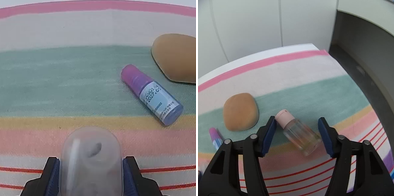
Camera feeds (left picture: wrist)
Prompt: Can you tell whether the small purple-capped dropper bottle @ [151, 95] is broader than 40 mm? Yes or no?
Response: no

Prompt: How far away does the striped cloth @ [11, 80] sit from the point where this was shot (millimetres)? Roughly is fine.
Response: around 175 mm

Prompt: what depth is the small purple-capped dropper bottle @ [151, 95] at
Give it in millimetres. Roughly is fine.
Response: around 144 mm

